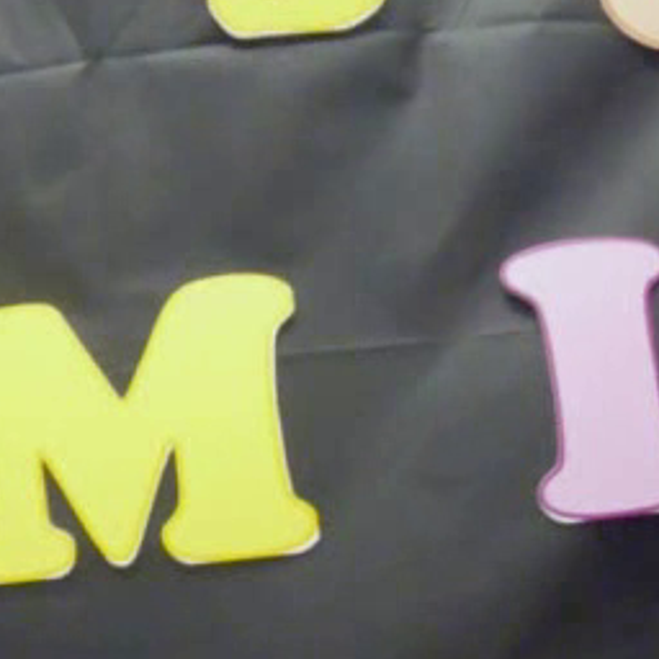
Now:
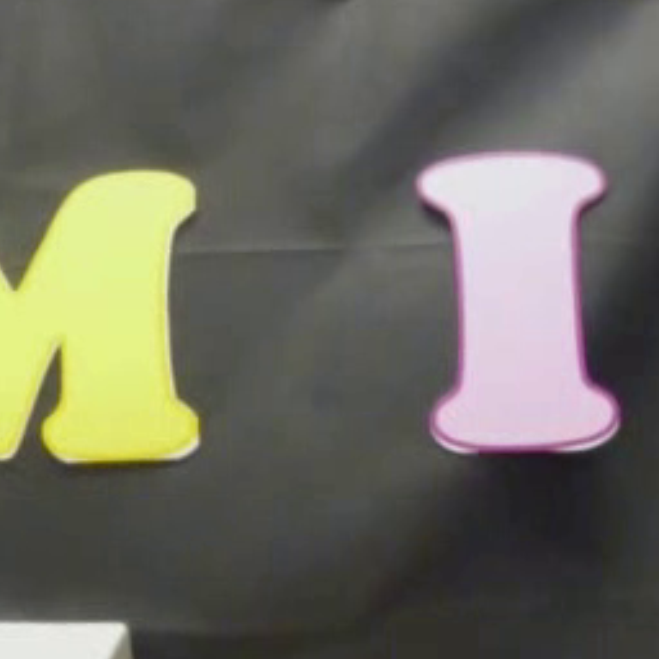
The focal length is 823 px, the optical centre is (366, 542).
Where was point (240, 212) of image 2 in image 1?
[337, 311]
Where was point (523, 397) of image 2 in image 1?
[620, 467]
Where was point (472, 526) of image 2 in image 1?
[581, 591]
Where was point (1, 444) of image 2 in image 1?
[120, 550]
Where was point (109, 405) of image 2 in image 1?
[228, 506]
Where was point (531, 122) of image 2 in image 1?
[595, 208]
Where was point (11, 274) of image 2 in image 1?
[116, 381]
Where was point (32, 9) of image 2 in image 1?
[106, 109]
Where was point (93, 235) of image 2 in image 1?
[197, 340]
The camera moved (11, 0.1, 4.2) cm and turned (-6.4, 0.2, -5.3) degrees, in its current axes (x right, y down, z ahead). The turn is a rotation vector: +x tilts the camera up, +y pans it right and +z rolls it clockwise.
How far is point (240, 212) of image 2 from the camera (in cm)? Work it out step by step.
Match in image 1: (337, 311)
Lens distortion: too large to triangulate
Depth ~ 68.0 cm
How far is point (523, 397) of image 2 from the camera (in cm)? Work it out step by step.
Match in image 1: (620, 467)
Lens distortion: too large to triangulate
Depth ~ 71.2 cm
